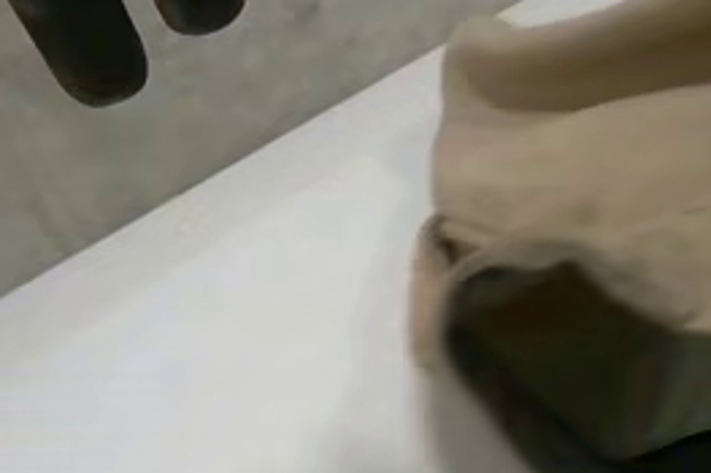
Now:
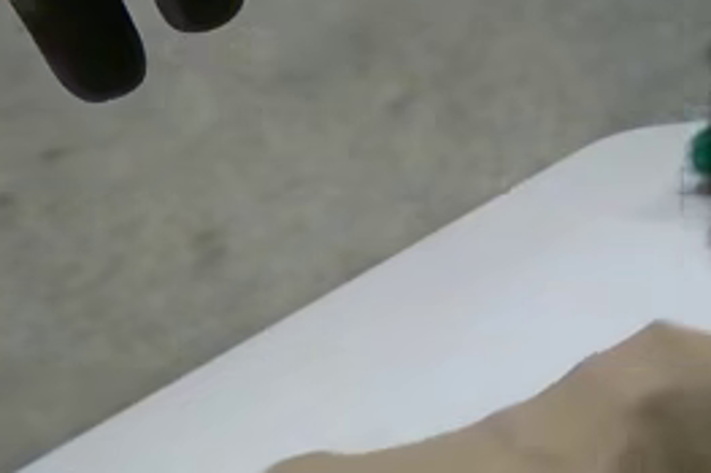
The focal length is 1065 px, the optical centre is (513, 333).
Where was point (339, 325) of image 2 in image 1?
[433, 78]
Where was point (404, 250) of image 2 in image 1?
[509, 6]
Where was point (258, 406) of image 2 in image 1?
[343, 152]
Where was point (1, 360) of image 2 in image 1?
[104, 117]
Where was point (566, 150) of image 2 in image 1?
out of view
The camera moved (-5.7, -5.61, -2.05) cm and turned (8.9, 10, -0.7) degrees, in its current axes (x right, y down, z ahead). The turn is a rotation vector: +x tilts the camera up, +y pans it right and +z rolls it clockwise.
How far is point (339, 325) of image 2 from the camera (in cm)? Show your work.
In image 1: (433, 78)
Lens distortion: small
With the camera's turn undone = (433, 78) rotated by (-8.9, -10, 0.7) degrees = (248, 242)
Parallax in x = 248 - 339 = -91 px
Pixels from centre = 248 - 513 = -265 px
Depth = (focal length * move right - pixels from centre * move ahead) / parallax = (1065 * (-5.7) - (-265) * (-2.05)) / (-91) = (-6070.5 - 543.25) / (-91) = -6613.75 / (-91) = 72.7 cm
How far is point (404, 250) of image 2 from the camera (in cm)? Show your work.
In image 1: (509, 6)
Lens distortion: small
With the camera's turn undone = (509, 6) rotated by (-8.9, -10, 0.7) degrees = (327, 176)
Parallax in x = 327 - 404 = -77 px
Pixels from centre = 327 - 513 = -186 px
Depth = (focal length * move right - pixels from centre * move ahead) / parallax = (1065 * (-5.7) - (-186) * (-2.05)) / (-77) = (-6070.5 - 381.3) / (-77) = -6451.8 / (-77) = 83.8 cm
